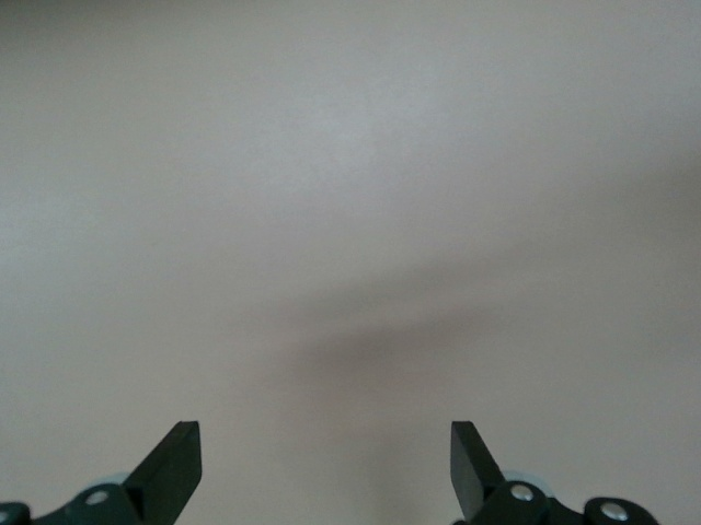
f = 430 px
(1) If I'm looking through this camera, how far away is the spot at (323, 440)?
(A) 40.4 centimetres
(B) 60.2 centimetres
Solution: B
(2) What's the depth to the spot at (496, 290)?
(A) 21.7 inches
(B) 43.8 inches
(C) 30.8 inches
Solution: A
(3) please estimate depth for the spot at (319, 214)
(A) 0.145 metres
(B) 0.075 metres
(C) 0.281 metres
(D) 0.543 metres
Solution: D
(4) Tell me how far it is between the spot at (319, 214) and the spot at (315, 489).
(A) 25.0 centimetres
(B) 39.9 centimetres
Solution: B
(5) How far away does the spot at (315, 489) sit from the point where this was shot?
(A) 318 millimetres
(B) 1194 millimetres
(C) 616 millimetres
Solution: C
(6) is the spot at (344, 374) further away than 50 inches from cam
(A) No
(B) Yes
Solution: A
